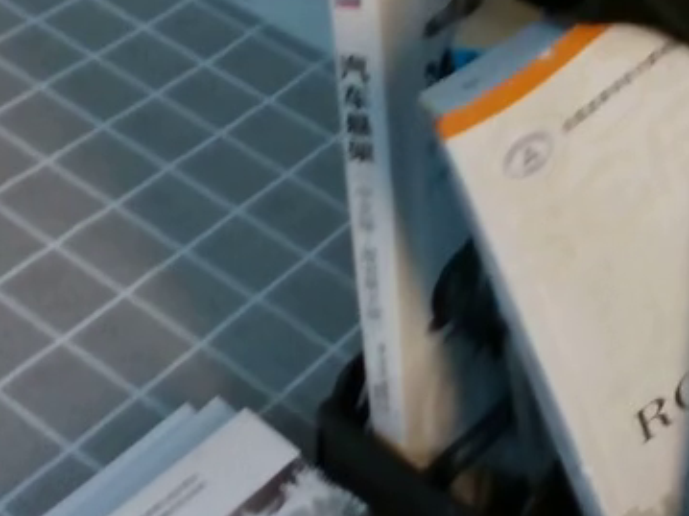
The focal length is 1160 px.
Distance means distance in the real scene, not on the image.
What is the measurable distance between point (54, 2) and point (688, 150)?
52.0 cm

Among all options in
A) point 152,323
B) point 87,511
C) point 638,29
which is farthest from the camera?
point 152,323

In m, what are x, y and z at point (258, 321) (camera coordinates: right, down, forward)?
(-0.042, 0.031, 0.570)

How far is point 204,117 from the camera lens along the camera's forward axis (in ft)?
2.20

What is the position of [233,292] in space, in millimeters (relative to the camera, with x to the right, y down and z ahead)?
(-55, 17, 582)

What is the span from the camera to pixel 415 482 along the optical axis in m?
0.40

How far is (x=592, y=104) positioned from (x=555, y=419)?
97mm

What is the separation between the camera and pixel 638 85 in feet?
0.93

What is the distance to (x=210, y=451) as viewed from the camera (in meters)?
0.44

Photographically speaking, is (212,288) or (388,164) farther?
(212,288)

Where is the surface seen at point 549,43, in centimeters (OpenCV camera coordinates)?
(4.7, -4.9, 26.5)

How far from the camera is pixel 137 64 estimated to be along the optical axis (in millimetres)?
700

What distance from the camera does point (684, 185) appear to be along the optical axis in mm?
312

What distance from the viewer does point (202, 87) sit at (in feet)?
2.26

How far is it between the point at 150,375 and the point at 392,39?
273 mm

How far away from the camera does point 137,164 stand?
642mm

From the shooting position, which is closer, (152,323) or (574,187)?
(574,187)

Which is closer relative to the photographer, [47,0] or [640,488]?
[640,488]

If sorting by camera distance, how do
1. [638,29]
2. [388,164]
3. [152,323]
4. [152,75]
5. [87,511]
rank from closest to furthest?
[638,29]
[388,164]
[87,511]
[152,323]
[152,75]

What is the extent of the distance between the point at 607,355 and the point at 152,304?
0.30 metres

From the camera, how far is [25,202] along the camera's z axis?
0.62 metres

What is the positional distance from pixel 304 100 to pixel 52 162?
145 millimetres

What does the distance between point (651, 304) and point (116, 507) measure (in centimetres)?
21.8
